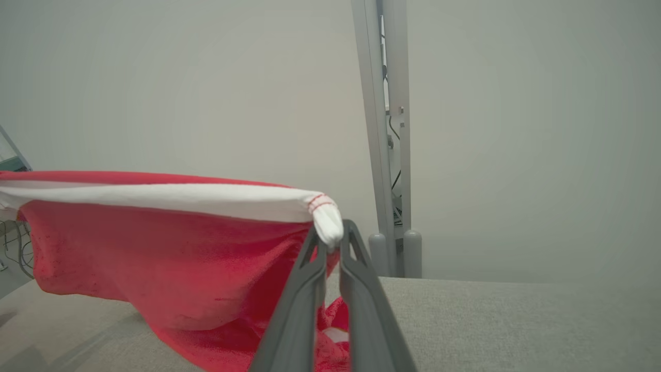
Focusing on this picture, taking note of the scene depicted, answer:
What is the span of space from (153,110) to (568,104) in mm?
780

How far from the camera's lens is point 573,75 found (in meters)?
0.346

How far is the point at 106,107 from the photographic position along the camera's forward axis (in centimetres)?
58.8

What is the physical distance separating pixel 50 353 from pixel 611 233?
87.4 cm

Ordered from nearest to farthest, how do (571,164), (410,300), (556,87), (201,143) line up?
1. (410,300)
2. (556,87)
3. (571,164)
4. (201,143)

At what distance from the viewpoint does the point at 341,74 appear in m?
0.433

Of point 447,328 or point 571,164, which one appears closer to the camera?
point 447,328

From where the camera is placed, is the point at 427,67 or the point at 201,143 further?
the point at 201,143

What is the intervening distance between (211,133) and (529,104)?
590 mm

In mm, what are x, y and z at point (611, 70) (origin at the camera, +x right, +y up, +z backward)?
(392, 190, -329)

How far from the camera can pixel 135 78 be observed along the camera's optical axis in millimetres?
536

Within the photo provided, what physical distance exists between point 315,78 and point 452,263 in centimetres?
45.0

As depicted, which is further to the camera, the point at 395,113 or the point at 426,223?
the point at 426,223

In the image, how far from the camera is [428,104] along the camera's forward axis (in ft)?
1.395

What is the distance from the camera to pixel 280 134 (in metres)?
0.513

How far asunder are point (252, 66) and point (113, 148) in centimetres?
46.6

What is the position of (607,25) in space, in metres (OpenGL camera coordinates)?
(0.368, 0.241, -0.309)

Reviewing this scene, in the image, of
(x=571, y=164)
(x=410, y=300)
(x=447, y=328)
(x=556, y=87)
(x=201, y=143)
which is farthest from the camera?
(x=201, y=143)

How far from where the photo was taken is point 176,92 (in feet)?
1.730

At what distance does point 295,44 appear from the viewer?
0.430 metres

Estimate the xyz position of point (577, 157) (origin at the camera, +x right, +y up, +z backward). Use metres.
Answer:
(0.395, 0.079, -0.392)

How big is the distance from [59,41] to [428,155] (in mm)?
842

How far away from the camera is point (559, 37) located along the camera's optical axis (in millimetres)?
333
